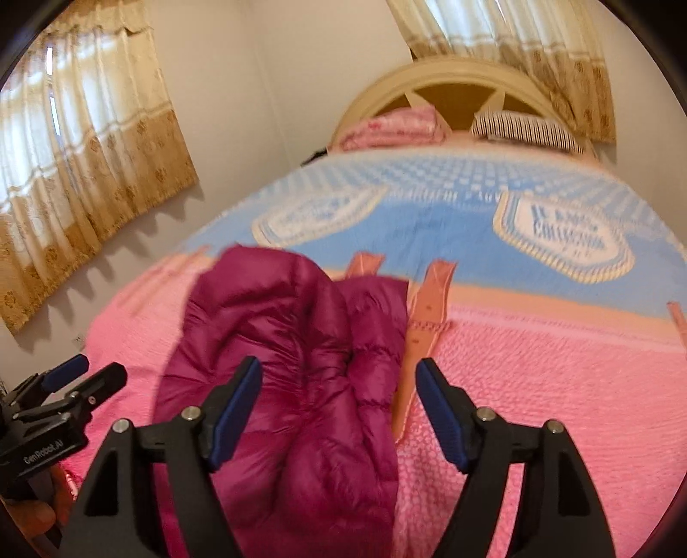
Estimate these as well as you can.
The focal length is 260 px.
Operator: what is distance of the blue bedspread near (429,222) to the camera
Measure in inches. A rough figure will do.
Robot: around 16 inches
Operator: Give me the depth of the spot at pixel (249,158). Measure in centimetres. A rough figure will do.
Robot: around 168 centimetres
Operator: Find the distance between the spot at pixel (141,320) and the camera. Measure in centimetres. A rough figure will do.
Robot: around 38 centimetres
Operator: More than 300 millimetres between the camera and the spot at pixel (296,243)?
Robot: yes
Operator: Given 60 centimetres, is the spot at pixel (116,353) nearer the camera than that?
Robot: yes
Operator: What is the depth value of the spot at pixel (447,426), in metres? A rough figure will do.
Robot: around 0.07 metres
